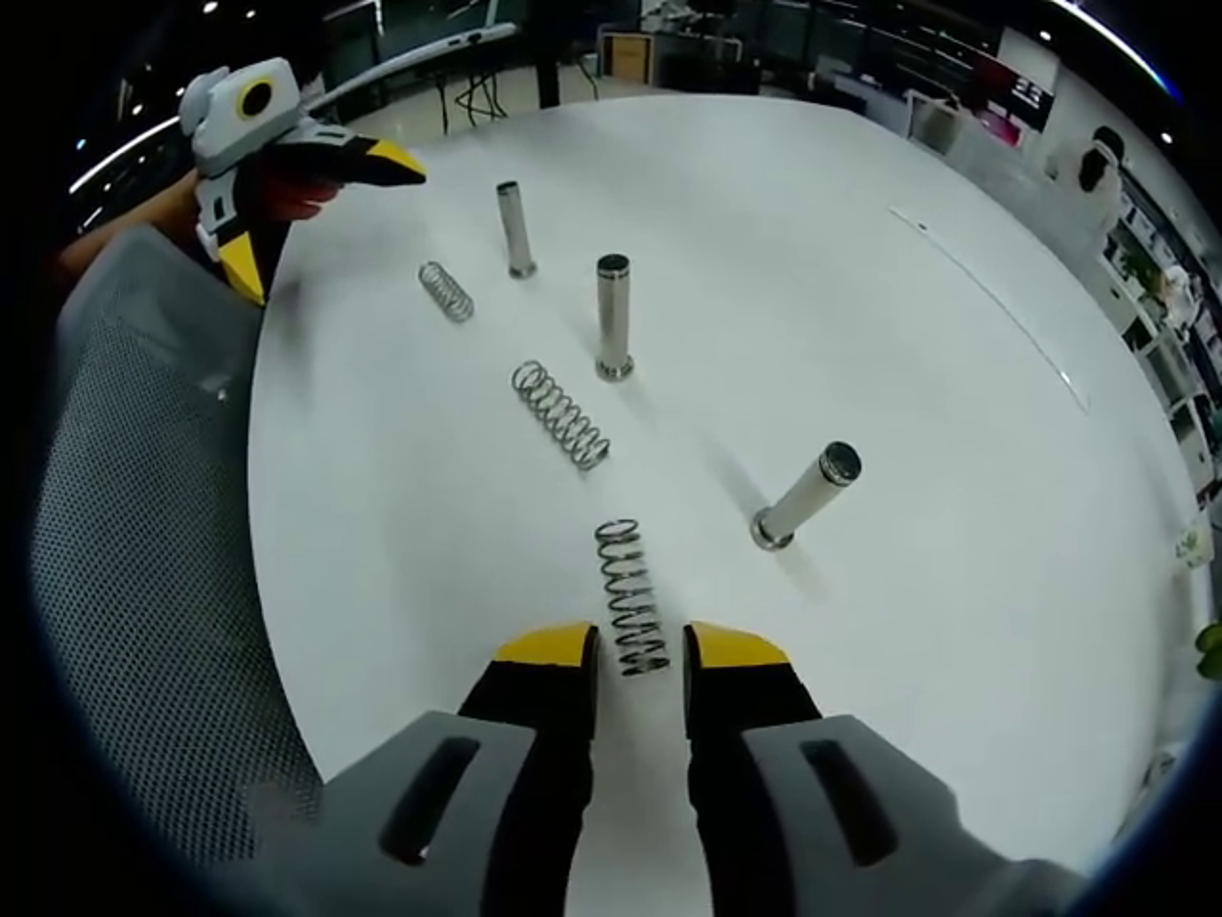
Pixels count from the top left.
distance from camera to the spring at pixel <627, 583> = 13 centimeters
